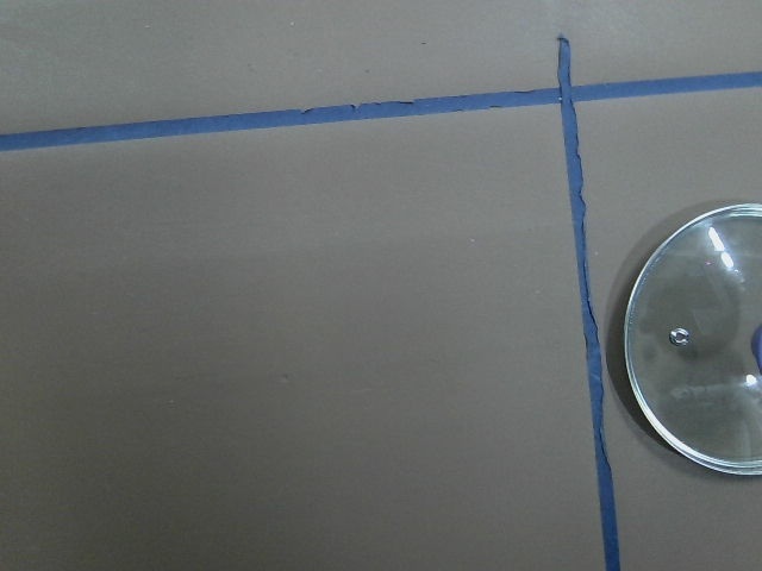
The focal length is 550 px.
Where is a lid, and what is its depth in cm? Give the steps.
Location: (694, 309)
Edge pixels: (692, 220), (692, 459)
Size in pixels = 459 - 220 = 239 px
Real size ≈ 15.1 cm
Depth = focal length * real size / size in pixels = 550 * 15.1 / 239 = 34.7 cm
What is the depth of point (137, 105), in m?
0.34
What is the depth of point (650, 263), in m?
0.34
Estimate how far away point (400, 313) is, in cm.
34.5
